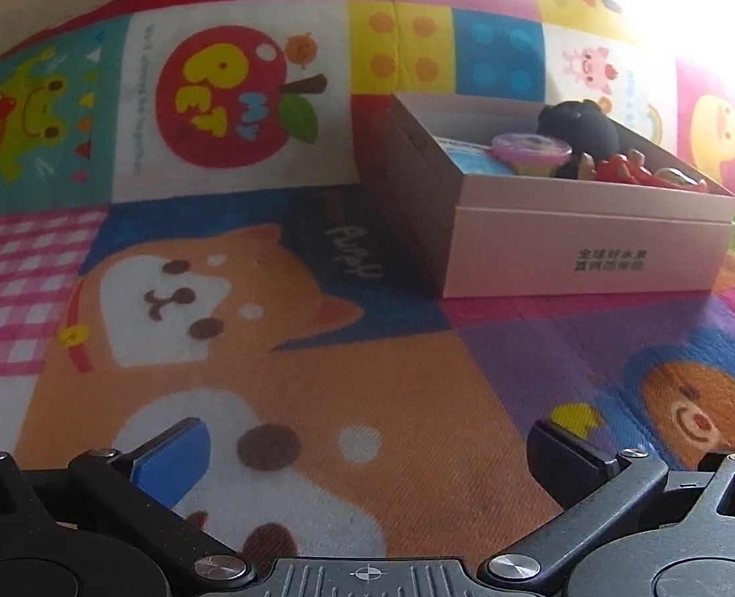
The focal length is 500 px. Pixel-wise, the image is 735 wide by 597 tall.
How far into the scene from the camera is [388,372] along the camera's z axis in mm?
208

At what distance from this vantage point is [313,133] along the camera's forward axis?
0.397 m

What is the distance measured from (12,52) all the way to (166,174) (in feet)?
0.806

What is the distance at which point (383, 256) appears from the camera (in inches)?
11.43

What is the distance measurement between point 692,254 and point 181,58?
408 mm

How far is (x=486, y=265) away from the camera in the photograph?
0.798ft

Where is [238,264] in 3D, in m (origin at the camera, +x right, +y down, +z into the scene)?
(-0.073, -0.019, 0.275)

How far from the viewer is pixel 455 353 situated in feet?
0.722

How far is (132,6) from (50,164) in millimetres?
170

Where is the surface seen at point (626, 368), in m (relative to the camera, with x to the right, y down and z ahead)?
(0.125, 0.033, 0.215)

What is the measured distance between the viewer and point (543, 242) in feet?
0.783

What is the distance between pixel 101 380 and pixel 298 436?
93 millimetres

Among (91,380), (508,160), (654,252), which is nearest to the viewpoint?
(91,380)

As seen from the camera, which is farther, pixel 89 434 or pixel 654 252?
pixel 654 252

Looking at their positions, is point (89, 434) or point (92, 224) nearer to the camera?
point (89, 434)

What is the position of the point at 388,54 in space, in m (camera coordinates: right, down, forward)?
(0.018, -0.215, 0.402)

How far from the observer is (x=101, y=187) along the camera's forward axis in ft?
1.129

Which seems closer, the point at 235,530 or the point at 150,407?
the point at 235,530

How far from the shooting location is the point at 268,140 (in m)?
0.388

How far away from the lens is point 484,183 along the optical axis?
22.0cm

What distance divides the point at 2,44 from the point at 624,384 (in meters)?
1.173

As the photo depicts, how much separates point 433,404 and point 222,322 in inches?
4.19

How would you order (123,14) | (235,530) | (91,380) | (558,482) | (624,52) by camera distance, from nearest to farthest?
(558,482)
(235,530)
(91,380)
(123,14)
(624,52)
